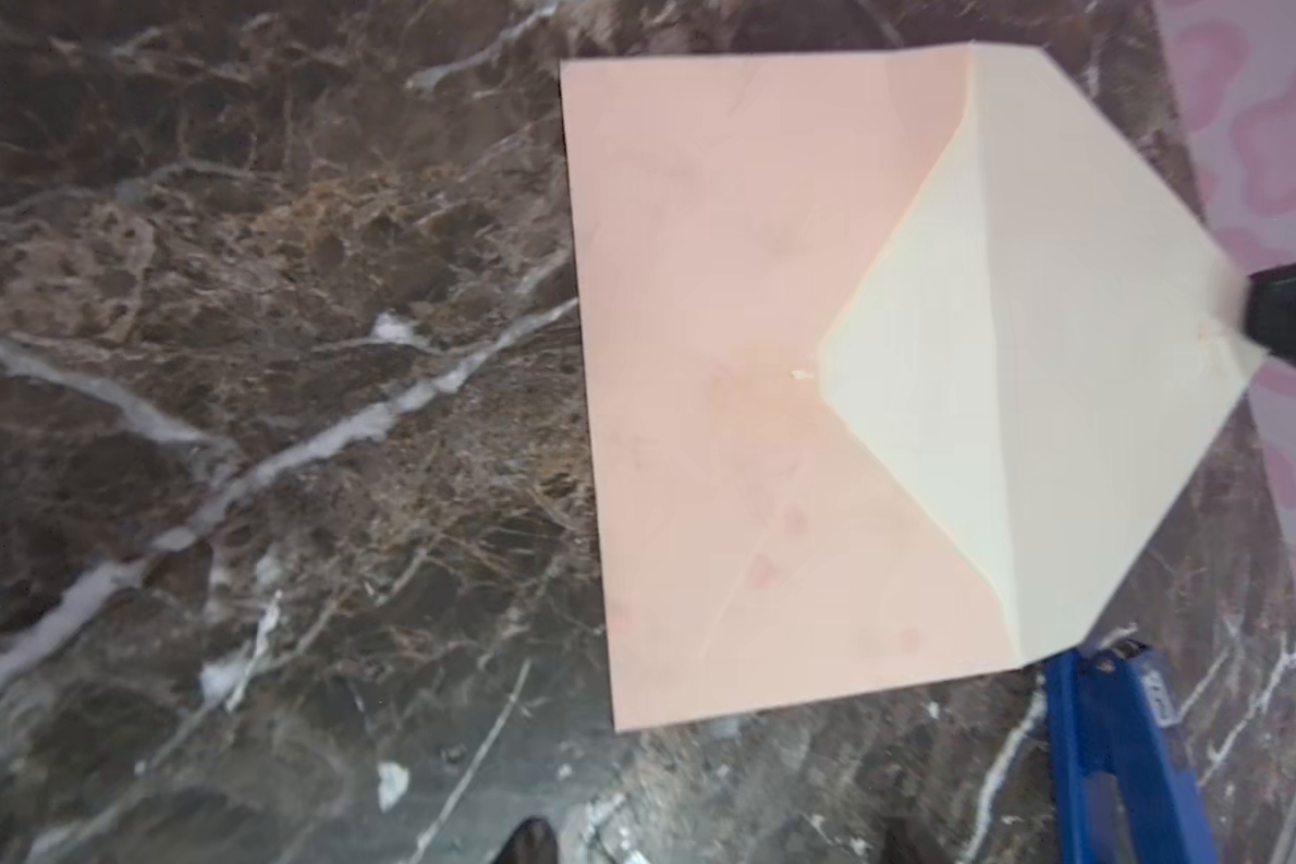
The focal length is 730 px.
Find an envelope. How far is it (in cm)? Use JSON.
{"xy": [778, 274], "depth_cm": 22.3}
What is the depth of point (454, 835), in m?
0.16
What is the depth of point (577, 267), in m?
0.19
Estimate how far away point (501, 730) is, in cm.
16.8
